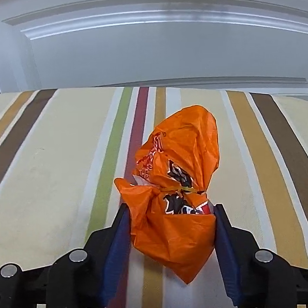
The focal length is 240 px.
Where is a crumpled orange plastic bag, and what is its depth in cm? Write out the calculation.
Position in the image: (178, 189)
Edges: (118, 190), (206, 195)
Size in the image = sqrt((206 - 118)^2 + (195 - 190)^2) = 88 px
Actual size ≈ 4.5 cm
Distance = focal length * actual size / size in the image = 240 * 4.5 / 88 = 12.3 cm
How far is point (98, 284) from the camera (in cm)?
6.4
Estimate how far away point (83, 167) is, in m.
0.194
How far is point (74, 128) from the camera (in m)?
0.233
